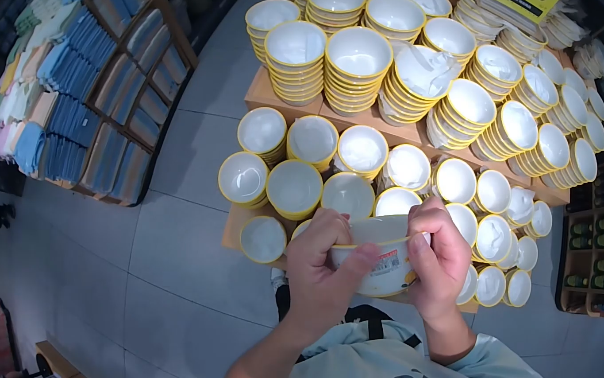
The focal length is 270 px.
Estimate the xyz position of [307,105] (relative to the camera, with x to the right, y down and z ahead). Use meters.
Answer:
(0.006, -0.195, 0.619)

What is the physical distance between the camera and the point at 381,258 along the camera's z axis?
0.21 m

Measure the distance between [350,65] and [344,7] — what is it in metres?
0.15

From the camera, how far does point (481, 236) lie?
57.2 centimetres

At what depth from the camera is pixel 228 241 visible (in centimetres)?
77.1

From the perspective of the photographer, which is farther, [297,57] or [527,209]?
[527,209]

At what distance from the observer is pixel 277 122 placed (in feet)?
2.24

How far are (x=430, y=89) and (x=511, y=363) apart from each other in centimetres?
49.9

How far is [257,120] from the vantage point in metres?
0.66

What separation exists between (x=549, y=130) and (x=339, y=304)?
2.190 feet

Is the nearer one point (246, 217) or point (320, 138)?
point (320, 138)

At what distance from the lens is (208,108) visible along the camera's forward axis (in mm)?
1858

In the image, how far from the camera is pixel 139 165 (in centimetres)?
154.1

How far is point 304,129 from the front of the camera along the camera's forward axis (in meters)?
0.65

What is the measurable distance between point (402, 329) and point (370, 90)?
0.52 m

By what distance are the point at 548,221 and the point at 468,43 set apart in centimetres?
63.9

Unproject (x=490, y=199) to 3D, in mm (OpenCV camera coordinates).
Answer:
(513, 19, 614)

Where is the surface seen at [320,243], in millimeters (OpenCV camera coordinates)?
(16, 47, 230)

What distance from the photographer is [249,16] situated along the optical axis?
1.661 ft

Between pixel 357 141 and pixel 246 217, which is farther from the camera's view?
pixel 246 217

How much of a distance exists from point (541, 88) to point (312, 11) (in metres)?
0.57
